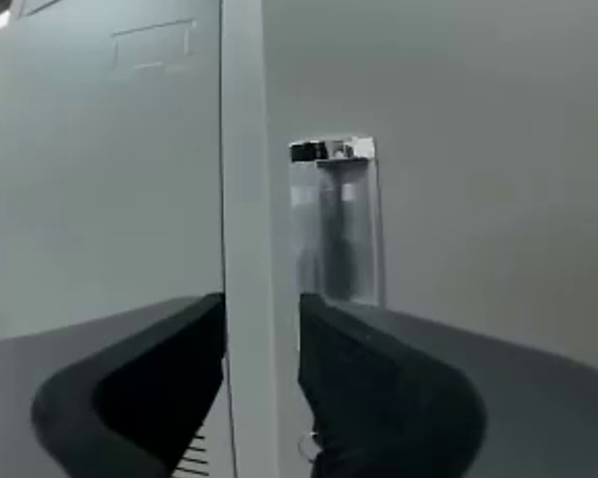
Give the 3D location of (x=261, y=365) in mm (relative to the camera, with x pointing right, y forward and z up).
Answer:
(-20, 186, -74)

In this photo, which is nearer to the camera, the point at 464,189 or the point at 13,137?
the point at 464,189

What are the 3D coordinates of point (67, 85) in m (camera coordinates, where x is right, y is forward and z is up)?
(-0.177, 0.179, 0.106)

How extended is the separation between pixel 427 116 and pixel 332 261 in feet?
0.298

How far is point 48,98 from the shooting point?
181 mm

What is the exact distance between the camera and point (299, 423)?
0.600ft

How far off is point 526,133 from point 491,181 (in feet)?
0.109

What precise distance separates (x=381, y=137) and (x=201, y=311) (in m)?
0.120

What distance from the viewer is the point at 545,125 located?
0.140 metres

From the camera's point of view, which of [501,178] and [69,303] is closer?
[501,178]

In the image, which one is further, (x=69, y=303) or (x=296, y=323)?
(x=69, y=303)

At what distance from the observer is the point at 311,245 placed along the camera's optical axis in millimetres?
169

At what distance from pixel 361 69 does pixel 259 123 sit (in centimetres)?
6.6

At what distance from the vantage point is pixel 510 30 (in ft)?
0.444

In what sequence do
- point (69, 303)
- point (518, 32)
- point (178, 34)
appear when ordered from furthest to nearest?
point (69, 303) → point (178, 34) → point (518, 32)

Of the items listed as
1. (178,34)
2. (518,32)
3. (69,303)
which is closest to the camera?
(518,32)

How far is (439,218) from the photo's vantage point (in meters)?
0.156

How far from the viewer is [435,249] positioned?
159 millimetres

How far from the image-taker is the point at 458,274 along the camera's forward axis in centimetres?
15.8

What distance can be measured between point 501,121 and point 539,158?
1.12 inches

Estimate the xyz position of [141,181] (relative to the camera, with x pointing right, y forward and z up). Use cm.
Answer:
(-10.0, 18.2, 3.3)

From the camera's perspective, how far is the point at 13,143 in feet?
0.611

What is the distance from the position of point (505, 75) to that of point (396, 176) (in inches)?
3.34
